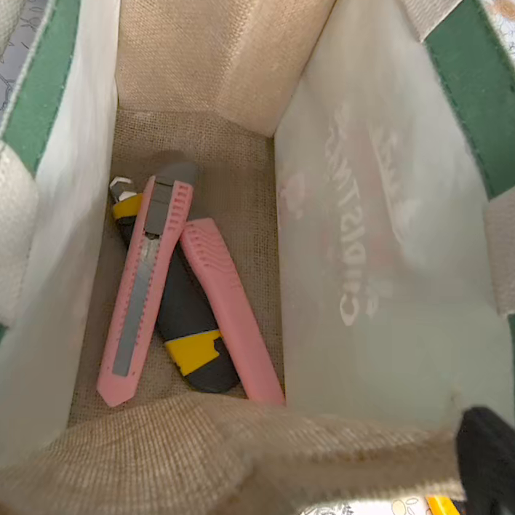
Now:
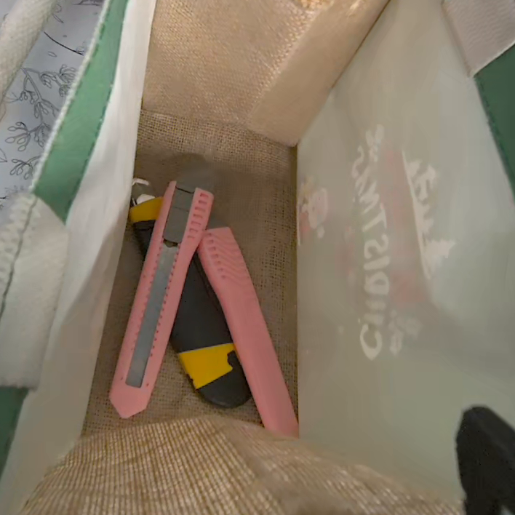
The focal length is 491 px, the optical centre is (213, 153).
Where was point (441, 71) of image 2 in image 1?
[395, 41]
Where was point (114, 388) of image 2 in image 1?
[101, 380]
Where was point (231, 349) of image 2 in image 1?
[217, 335]
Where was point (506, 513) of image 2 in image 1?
on the gripper
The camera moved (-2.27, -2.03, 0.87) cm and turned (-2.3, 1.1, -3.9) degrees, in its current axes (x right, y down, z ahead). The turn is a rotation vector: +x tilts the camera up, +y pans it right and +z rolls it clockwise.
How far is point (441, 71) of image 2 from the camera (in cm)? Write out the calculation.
Same point in image 1: (395, 41)
Lens distortion: small, but non-square pixels can throw off triangulation
Depth by eye ~ 22.3 cm
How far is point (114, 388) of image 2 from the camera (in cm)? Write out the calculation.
Same point in image 1: (101, 380)
Lens distortion: small, but non-square pixels can throw off triangulation
Depth by eye ~ 28.0 cm
